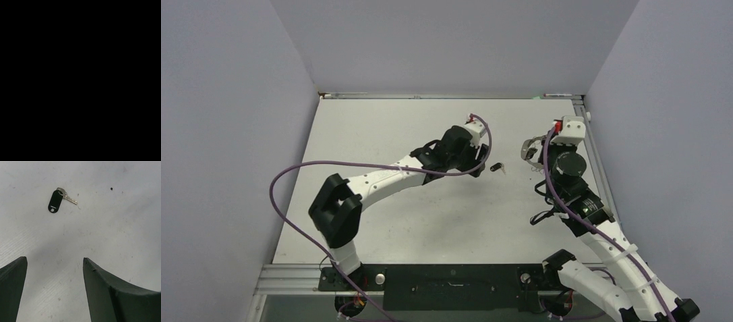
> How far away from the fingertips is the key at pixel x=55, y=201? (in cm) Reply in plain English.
The key at pixel x=55, y=201 sits 18.0cm from the gripper's fingertips.
